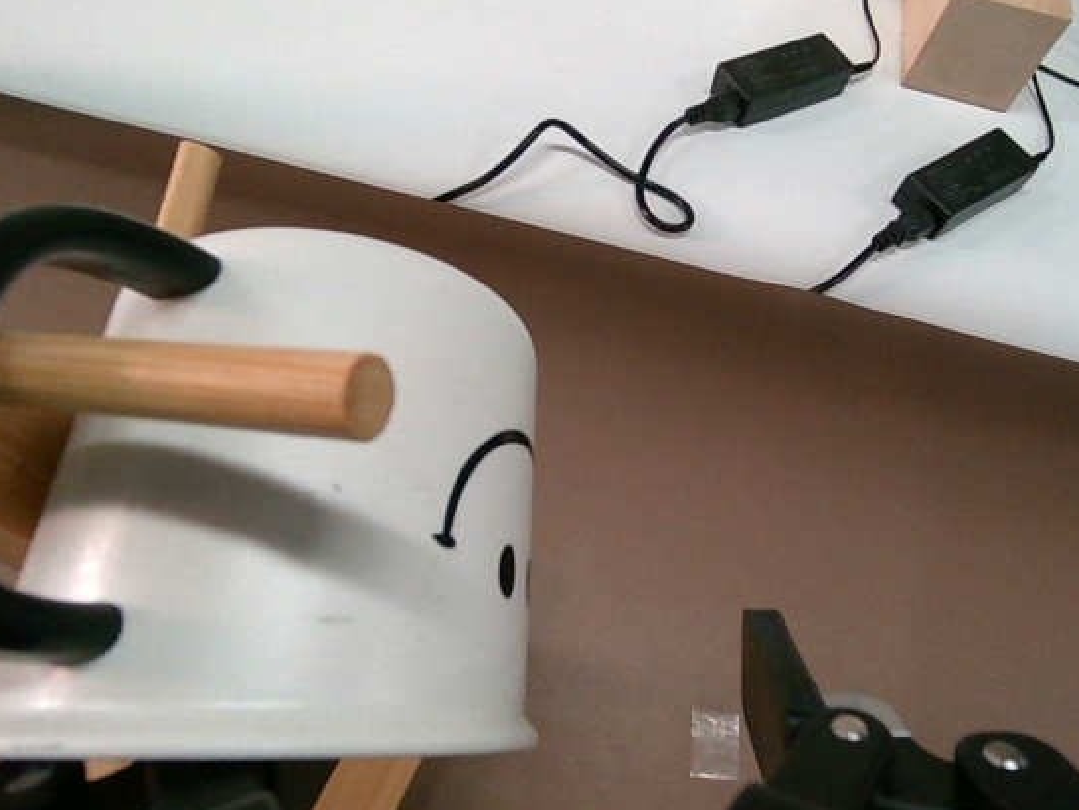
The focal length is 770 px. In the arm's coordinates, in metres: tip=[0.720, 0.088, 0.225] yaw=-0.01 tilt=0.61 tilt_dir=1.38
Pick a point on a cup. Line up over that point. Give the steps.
Cup: pixel (279, 617)
Spot straight below the gripper: (524, 714)
Error right in the image ≈ -0.042 m
Error up in the image ≈ -0.005 m (measured parallel to the ground, though from here the point appears above the landing spot)
Image right, in the arm's axes = (cos(yaw), sin(yaw)) = (cos(-0.01), sin(-0.01)) = (1.000, -0.010)
Image up, in the arm's axes = (-sin(yaw), cos(yaw)) = (0.010, 1.000)
Move = error right × image right + error up × image up = -0.042 × (1.000, -0.010) + (-0.005) × (0.010, 1.000) = (-0.042, -0.005) m
Goal = tip + move = (0.720, 0.088) + (-0.042, -0.005) = (0.678, 0.083) m
Length of the move = √((-0.042)² + (-0.005)²) = 0.042 m
Lined up already (within 0.02 m)? 0.042 ≥ 0.02, so no
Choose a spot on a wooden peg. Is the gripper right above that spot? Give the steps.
Wooden peg: pixel (180, 384)
Spot straight below the gripper: (524, 714)
Error right in the image ≈ -0.047 m
Error up in the image ≈ 0.014 m
Image right, in the arm's axes = (cos(yaw), sin(yaw)) = (cos(-0.01), sin(-0.01)) = (1.000, -0.010)
Image up, in the arm's axes = (-sin(yaw), cos(yaw)) = (0.010, 1.000)
Move = error right × image right + error up × image up = -0.047 × (1.000, -0.010) + 0.014 × (0.010, 1.000) = (-0.047, 0.014) m
Goal = tip + move = (0.720, 0.088) + (-0.047, 0.014) = (0.673, 0.102) m
Length of the move = √((-0.047)² + 0.014²) = 0.049 m
Lined up (within 0.02 m)? 0.049 ≥ 0.02, so no
